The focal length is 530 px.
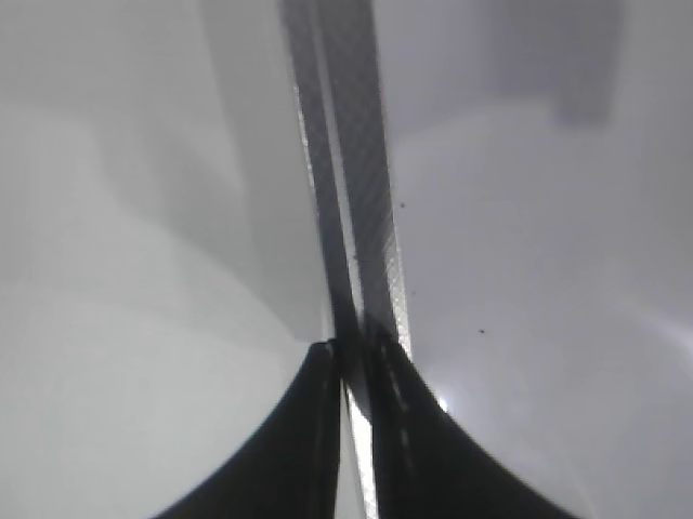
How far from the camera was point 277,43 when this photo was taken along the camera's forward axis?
103 millimetres

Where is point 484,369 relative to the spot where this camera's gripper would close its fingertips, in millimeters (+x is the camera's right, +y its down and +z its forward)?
(31, -4, 10)

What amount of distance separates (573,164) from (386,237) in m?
0.046

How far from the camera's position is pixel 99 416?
138 millimetres

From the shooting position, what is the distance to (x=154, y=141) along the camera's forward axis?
11.8 centimetres

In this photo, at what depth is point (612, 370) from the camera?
0.133 m

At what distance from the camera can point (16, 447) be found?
140 mm

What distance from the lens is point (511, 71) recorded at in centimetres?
11.3

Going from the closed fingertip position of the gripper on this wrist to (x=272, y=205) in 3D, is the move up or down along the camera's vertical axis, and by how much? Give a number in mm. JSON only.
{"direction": "up", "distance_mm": 43}

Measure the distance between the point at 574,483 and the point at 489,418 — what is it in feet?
0.113

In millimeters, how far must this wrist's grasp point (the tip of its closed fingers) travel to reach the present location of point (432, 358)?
20

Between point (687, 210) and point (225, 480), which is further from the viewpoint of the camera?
point (687, 210)

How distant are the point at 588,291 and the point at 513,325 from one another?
0.062ft

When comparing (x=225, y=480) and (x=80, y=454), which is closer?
(x=225, y=480)

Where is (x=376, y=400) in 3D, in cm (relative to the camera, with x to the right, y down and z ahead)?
(0.5, 2.9, 9.7)

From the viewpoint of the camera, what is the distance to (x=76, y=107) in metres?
0.115

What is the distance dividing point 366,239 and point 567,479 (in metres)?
0.093

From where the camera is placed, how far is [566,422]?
0.450 feet

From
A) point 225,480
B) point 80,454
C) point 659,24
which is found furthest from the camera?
point 80,454

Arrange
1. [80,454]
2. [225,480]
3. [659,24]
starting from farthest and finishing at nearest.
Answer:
[80,454] → [659,24] → [225,480]

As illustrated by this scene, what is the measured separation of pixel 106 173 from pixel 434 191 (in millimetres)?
73

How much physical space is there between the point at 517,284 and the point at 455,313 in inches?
0.62

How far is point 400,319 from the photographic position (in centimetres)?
11.8

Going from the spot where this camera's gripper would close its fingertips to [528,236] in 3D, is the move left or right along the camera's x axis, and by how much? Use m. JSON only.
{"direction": "right", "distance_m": 0.038}

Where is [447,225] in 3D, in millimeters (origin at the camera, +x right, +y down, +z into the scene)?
(22, -4, 118)

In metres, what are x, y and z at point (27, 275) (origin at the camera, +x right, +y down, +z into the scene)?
(-0.074, 0.008, 0.126)
